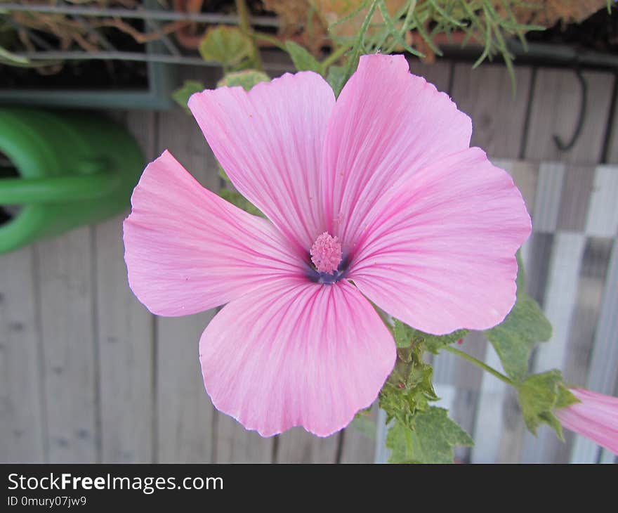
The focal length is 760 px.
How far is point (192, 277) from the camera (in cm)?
16.5
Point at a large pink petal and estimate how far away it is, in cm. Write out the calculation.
Location: (296, 356)
Endpoints: (202, 369), (393, 345)
Size in pixels = sqrt((393 - 202)^2 + (369 - 345)^2) = 193 px
True size: about 4.1 cm
Distance = focal length * true size / size in pixels = 760 * 4.1 / 193 = 16.1 cm
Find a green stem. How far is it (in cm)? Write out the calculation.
Location: (480, 365)
Endpoints: (446, 346), (514, 384)
Size in pixels = sqrt((514 - 446)^2 + (384 - 346)^2) = 78 px
True size: about 2.1 cm
Distance = focal length * true size / size in pixels = 760 * 2.1 / 78 = 20.5 cm
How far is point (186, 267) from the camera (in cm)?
16.4
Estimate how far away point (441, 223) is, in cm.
15.7
